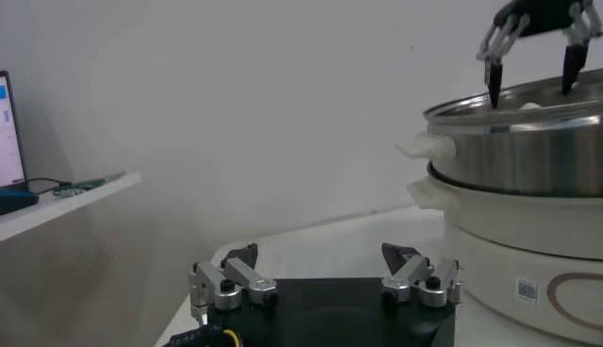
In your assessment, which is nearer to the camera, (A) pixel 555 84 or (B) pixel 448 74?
(A) pixel 555 84

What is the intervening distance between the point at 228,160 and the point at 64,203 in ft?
1.02

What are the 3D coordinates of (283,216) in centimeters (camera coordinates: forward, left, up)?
(70.3, 4.8, -9.0)

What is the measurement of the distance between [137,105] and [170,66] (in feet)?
0.37

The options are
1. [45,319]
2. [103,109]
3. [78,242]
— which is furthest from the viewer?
[45,319]

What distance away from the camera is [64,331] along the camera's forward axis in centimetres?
81.1

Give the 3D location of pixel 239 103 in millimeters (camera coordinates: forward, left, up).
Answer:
(651, 136, 154)

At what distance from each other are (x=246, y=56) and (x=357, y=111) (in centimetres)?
25.4

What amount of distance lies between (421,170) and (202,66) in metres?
0.51

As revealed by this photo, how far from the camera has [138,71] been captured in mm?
649

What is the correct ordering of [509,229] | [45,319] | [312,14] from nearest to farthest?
[509,229], [312,14], [45,319]

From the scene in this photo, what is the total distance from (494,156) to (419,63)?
1.304 feet

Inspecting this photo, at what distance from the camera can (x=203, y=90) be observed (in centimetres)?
65.0

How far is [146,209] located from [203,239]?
0.488 ft

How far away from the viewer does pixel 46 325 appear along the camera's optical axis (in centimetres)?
81.1

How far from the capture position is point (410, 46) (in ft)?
1.98

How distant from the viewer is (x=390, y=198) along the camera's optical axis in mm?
679

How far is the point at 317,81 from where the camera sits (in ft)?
2.07

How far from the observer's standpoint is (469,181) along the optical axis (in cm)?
30.9

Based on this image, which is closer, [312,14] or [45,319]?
[312,14]

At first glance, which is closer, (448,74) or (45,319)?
(448,74)

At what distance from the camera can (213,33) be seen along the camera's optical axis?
0.62 metres

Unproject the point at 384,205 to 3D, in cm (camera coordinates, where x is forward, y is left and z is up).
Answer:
(68.3, -17.7, -6.3)
